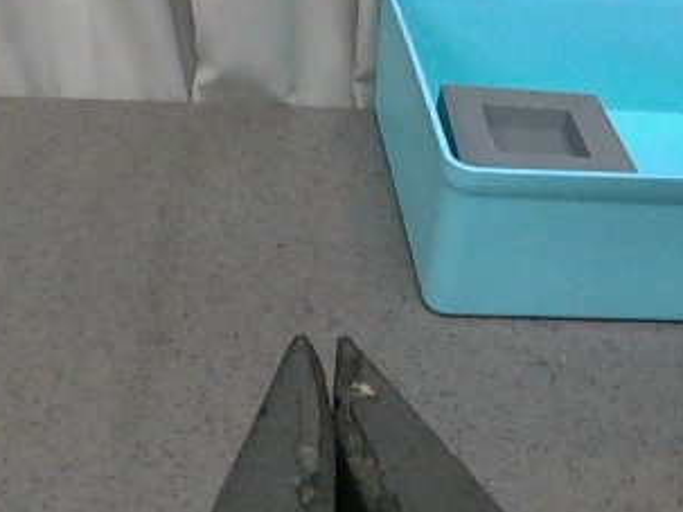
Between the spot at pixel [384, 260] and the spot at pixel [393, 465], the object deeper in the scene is the spot at pixel [384, 260].
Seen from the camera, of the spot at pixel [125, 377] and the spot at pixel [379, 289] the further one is the spot at pixel [379, 289].
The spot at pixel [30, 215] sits 20.7 inches from the camera.
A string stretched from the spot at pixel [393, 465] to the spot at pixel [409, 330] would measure 16.2 inches.
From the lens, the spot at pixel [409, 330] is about 19.2 inches away.
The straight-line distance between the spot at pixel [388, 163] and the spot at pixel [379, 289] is 5.1 inches.
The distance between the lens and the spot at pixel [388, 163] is 24.1 inches.
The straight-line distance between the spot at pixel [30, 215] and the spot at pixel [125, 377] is 5.8 inches.
